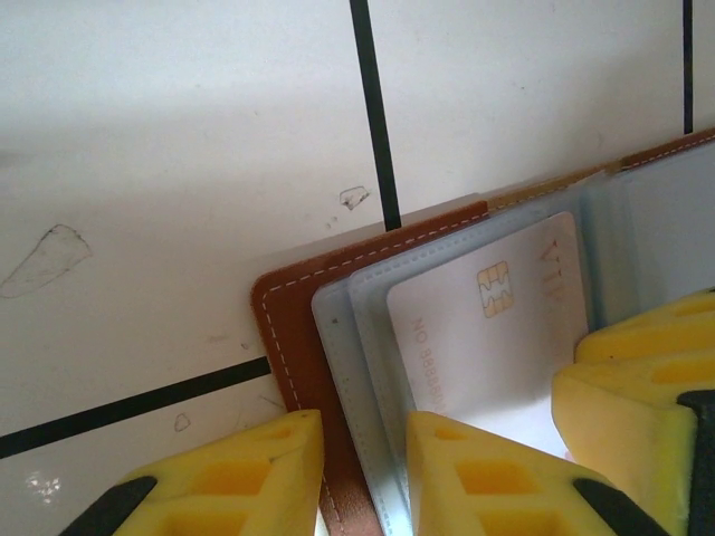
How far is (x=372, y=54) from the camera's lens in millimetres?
90

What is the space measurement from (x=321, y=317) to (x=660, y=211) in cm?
9.8

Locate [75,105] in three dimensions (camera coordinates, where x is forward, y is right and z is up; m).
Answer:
(0.073, -0.046, 0.027)

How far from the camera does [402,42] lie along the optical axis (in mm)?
92

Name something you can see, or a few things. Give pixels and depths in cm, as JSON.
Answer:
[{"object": "tiled table", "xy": [169, 146], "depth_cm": 7.9}]

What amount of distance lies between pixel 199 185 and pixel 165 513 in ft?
0.175

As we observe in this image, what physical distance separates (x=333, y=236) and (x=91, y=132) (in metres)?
0.047

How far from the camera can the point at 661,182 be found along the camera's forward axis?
11.8cm

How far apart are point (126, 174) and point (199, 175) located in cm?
1.2

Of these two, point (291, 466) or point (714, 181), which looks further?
point (714, 181)

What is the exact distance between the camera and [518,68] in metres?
0.104

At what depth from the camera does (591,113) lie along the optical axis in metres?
0.114

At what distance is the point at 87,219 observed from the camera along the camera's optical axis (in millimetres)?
75

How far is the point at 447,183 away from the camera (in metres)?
0.101

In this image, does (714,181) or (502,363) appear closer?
(502,363)

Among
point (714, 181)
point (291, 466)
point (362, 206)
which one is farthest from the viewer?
point (714, 181)

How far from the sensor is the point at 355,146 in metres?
0.092

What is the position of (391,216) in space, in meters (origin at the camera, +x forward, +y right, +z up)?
(0.097, 0.008, 0.012)
